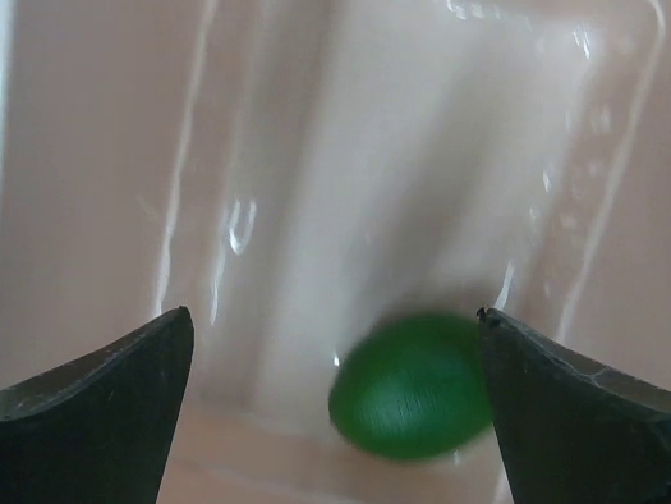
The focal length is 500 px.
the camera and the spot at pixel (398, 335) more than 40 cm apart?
nope

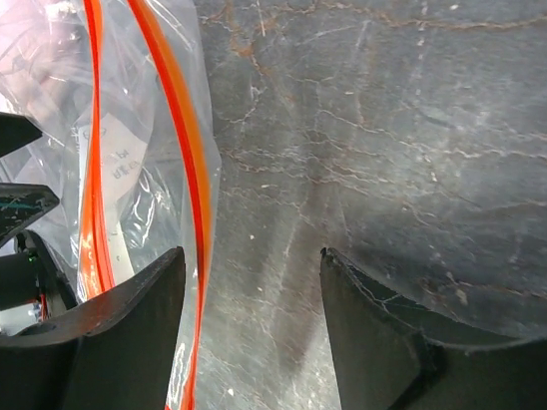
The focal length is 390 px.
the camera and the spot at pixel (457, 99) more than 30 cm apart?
nope

